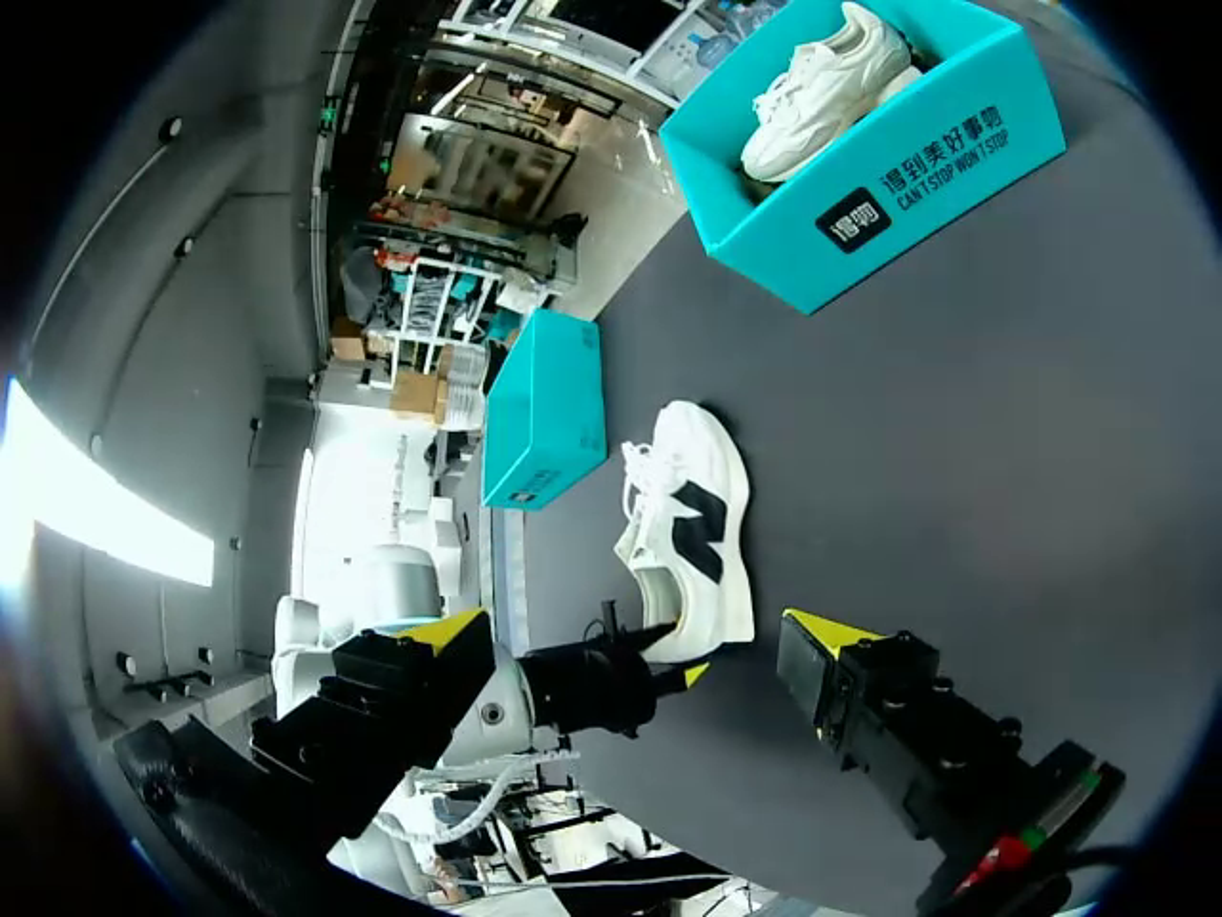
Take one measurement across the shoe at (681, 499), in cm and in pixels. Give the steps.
Actual size ≈ 27.1 cm
Edge pixels: (679, 401), (686, 661)
Apparent size = √((686 − 679)² + (661 − 401)²) = 260 px
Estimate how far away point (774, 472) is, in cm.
38.9
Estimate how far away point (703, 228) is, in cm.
29.9
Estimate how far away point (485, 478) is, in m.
0.91
